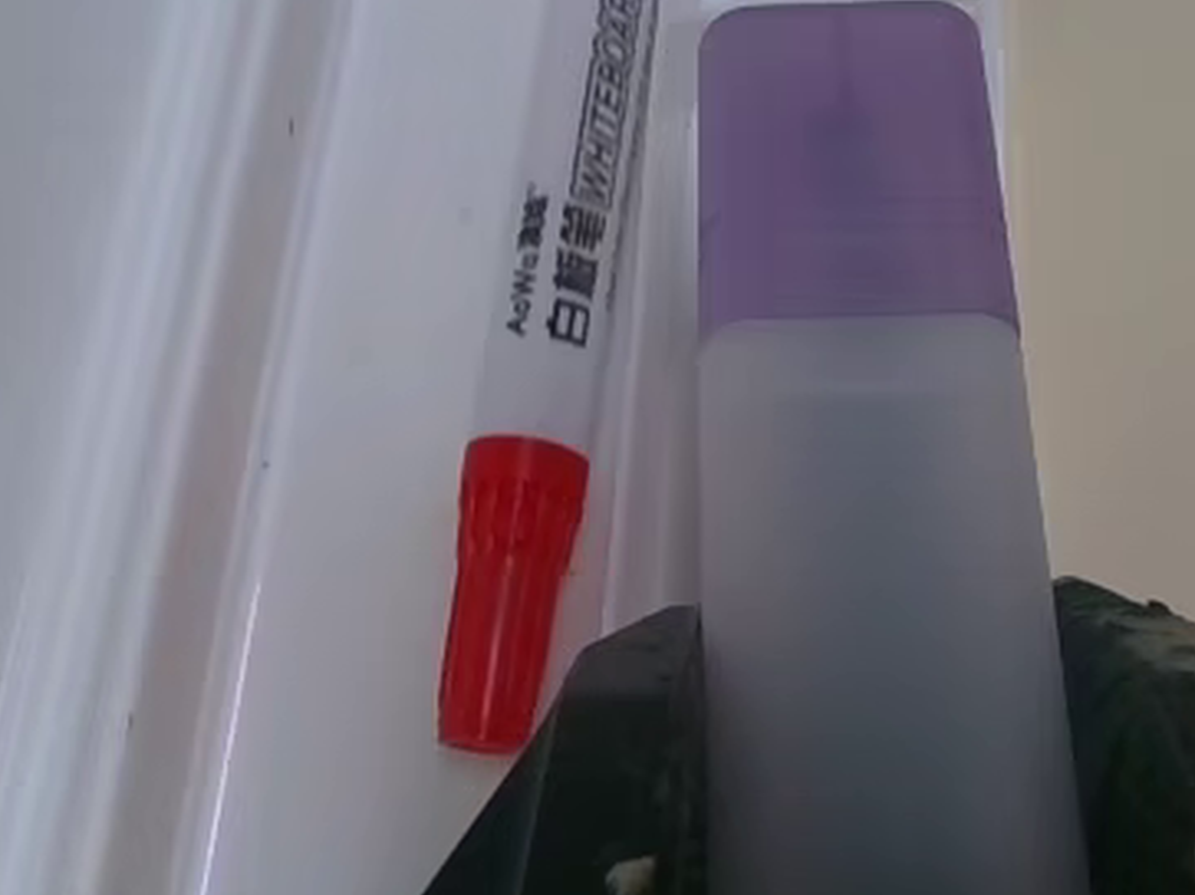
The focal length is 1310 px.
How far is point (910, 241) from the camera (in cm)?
10.0
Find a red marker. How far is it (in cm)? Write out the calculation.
Position in the image: (551, 310)
Endpoints: (504, 241), (618, 261)
Apparent size = √((618 - 504)² + (261 - 241)²) = 116 px
Physical size ≈ 1.3 cm
Distance from the camera = focal length × physical size / apparent size = 1310 × 1.3 / 116 = 14.7 cm
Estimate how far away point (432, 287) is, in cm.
16.1
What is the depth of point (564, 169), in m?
0.147
